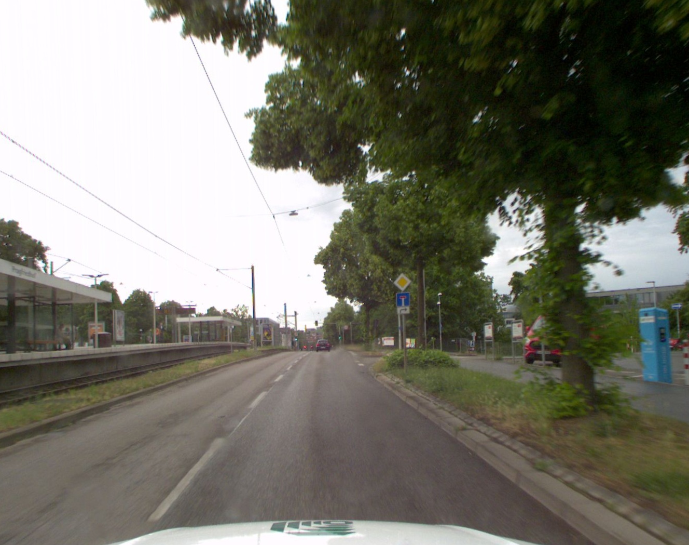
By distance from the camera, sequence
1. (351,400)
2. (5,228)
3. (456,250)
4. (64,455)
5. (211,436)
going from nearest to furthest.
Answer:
(64,455), (211,436), (351,400), (456,250), (5,228)

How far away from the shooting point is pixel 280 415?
901 centimetres

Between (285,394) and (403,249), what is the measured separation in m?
7.68

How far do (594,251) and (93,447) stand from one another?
7275 millimetres

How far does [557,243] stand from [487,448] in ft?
9.62

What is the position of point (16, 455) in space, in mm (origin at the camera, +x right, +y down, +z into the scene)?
(-4322, 2361, 6071)

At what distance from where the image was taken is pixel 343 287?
38328 millimetres

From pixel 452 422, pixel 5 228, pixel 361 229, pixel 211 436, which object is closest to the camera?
pixel 211 436

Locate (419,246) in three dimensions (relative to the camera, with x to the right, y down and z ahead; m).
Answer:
(2.42, -0.79, 17.21)

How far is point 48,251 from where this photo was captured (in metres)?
53.0

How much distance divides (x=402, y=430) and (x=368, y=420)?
1061 mm

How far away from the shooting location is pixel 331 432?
7.40m

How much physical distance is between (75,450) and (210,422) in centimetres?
239

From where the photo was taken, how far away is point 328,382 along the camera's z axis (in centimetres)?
1544

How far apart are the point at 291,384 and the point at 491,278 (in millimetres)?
56842

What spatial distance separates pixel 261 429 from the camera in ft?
24.9

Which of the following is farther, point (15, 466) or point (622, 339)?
point (622, 339)

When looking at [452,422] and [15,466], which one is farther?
[452,422]

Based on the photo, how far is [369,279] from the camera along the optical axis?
38276 mm

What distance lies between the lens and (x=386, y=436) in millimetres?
7151

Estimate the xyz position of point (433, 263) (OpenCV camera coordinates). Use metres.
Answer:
(3.45, -0.29, 20.38)

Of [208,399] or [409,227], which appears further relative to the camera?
[409,227]

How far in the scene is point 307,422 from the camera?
827 cm
